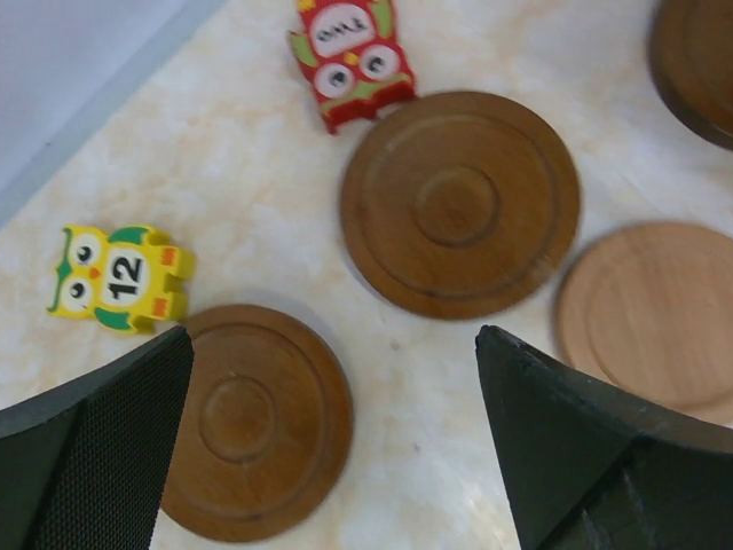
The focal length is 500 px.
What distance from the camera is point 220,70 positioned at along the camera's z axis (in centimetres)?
26.8

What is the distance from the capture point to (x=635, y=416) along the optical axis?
0.083 metres

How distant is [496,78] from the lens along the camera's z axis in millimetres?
248

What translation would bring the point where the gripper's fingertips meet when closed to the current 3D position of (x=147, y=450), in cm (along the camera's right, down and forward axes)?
(-4.0, 2.1, -3.9)

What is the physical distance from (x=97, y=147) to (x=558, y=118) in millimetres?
246

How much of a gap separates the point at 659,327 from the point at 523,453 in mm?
139

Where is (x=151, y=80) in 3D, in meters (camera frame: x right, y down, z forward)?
(-0.123, -0.111, 0.273)

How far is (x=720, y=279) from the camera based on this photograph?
219 millimetres

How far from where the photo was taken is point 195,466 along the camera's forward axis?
22.9 centimetres

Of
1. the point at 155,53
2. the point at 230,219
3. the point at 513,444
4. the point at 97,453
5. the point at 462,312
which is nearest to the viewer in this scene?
the point at 97,453

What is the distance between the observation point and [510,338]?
131 millimetres

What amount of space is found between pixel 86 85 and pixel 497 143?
0.230 metres

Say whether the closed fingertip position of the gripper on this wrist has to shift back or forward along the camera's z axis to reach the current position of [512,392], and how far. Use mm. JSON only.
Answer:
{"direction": "back", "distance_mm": 27}

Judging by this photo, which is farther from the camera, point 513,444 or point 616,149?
point 616,149

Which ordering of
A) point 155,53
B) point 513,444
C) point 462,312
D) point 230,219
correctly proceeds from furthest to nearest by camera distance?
point 155,53 → point 230,219 → point 462,312 → point 513,444

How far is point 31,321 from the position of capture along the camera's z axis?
26.0 centimetres

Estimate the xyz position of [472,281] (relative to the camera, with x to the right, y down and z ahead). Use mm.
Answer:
(47, 3, 226)

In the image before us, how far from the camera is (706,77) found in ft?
0.746

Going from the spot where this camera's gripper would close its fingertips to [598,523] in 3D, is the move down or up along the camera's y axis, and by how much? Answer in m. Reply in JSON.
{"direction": "down", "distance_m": 0.021}

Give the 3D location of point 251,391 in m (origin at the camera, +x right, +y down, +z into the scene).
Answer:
(-0.055, 0.055, 0.233)

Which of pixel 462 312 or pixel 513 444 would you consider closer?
pixel 513 444

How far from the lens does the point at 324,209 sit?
0.249m

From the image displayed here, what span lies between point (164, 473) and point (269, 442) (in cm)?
11.1

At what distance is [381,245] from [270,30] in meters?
0.139

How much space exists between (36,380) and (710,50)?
36.8cm

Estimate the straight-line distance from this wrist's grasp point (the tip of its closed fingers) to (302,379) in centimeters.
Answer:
8.9

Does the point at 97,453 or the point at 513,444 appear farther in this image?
the point at 513,444
